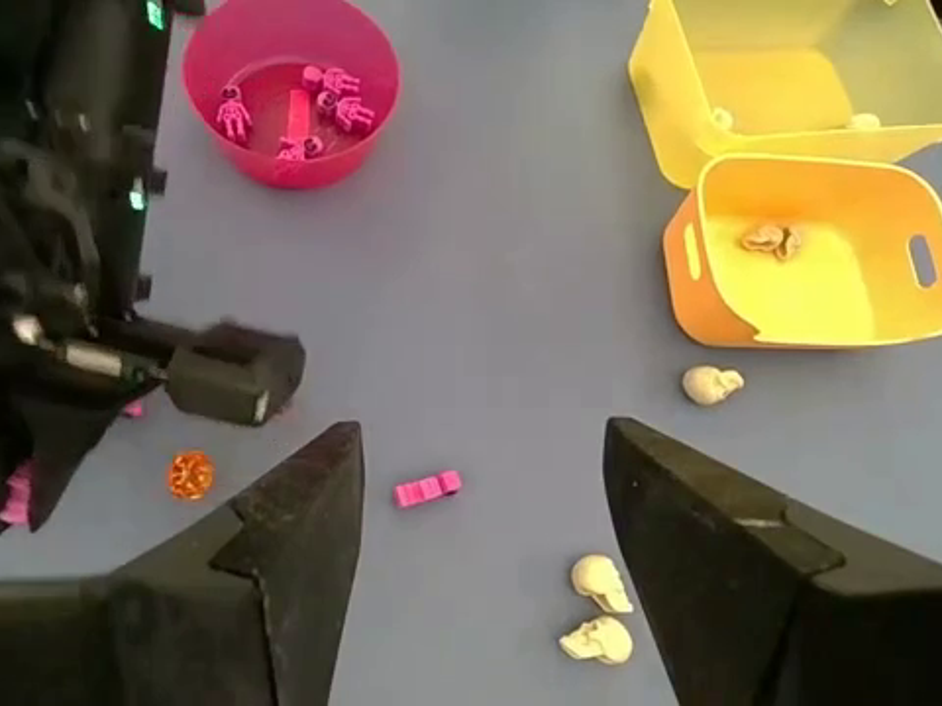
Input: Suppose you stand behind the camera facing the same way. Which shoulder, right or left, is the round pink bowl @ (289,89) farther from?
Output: right
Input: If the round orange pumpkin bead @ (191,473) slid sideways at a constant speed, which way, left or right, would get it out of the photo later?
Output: right
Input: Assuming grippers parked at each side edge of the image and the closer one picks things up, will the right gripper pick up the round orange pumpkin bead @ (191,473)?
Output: no
